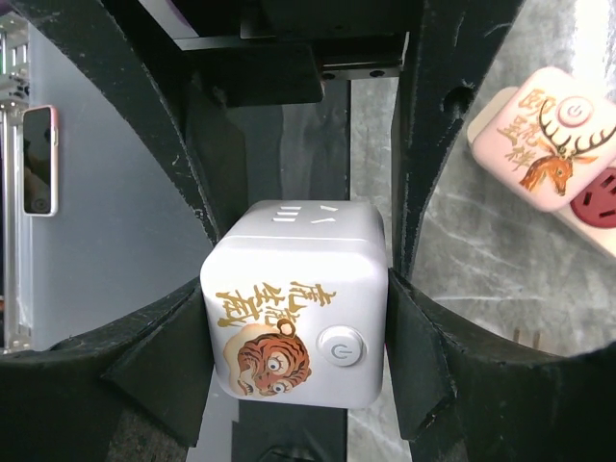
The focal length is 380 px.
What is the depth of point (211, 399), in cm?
40.0
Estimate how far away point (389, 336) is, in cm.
12.8
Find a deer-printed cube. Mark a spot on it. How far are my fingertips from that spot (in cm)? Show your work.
Where the fingertips would meet: at (301, 276), depth ≈ 14.9 cm
Deer-printed cube: at (549, 143), depth ≈ 18.6 cm
Forward = object depth - fingertip depth = 18.6 - 14.9 = 3.7 cm
Right of the fingertips ≈ 12.1 cm
Down from the fingertips ≈ -6.1 cm
Total distance = sqrt(forward^2 + right^2 + down^2) = sqrt(3.7^2 + 12.1^2 + (-6.1)^2) = 14.0 cm
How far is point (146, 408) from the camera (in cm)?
8.3
